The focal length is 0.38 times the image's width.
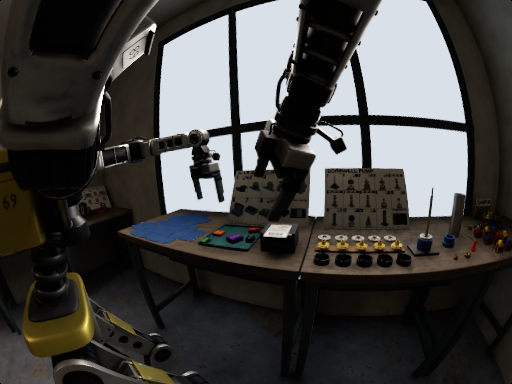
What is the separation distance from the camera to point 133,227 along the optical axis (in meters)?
0.94

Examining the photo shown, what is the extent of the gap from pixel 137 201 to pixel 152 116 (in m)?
0.85

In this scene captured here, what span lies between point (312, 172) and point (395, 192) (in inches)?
18.17

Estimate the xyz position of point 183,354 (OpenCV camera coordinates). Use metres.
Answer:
(-0.447, 1.001, 0.828)

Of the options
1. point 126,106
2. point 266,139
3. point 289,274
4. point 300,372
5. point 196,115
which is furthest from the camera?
point 126,106

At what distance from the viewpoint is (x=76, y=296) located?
229 millimetres

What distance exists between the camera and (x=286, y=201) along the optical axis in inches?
11.44

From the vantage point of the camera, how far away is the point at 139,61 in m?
1.43

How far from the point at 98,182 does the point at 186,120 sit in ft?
5.22

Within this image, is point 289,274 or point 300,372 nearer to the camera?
point 289,274

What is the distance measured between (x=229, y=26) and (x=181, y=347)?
2.19 metres

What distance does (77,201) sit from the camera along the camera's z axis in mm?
255

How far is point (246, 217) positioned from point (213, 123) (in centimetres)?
67.0

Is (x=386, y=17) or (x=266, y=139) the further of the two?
(x=386, y=17)

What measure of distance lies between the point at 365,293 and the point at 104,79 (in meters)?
1.45

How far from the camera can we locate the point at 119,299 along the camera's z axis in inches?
49.25

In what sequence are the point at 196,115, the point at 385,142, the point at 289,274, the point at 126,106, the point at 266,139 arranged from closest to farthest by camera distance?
the point at 266,139, the point at 289,274, the point at 385,142, the point at 196,115, the point at 126,106

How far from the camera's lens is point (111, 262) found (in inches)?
74.41

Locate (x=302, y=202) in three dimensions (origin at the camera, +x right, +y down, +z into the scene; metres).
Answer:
(0.223, 0.050, 0.904)

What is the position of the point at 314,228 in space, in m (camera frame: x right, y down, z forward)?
(0.267, 0.167, 0.842)

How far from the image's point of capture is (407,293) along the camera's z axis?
896 millimetres

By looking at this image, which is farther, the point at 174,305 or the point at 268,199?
the point at 174,305

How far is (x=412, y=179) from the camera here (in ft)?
2.67
